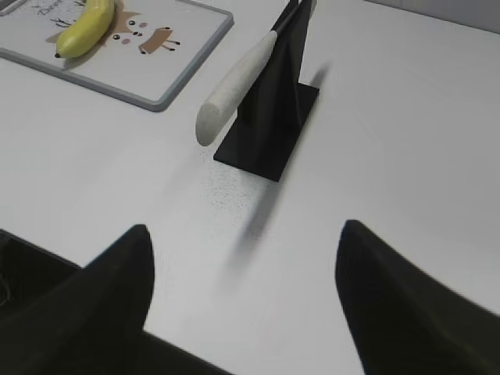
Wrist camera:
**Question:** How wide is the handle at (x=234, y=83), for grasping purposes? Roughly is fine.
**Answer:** 2 cm

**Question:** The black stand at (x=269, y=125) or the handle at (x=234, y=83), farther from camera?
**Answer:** the black stand

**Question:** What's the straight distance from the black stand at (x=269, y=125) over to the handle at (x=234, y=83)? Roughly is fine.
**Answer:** 13 cm

